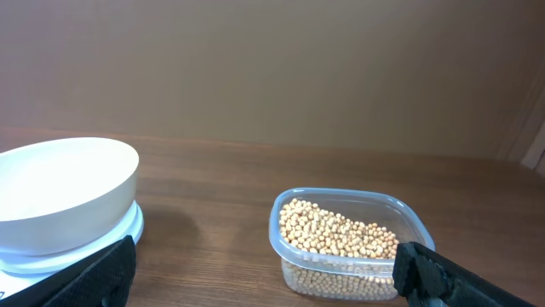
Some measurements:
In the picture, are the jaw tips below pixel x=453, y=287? No.
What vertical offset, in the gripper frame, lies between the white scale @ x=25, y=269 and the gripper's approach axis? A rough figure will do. 137 mm down in the wrist view.
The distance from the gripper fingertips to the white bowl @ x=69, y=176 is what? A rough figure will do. Looks like 375 mm.
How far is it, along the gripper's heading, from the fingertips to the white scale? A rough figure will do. About 116 mm, forward only.
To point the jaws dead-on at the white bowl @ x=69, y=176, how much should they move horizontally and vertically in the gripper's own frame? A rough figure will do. Move 266 mm left and 106 mm down.
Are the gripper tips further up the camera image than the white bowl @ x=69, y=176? No.
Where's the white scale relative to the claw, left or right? Easy: left.
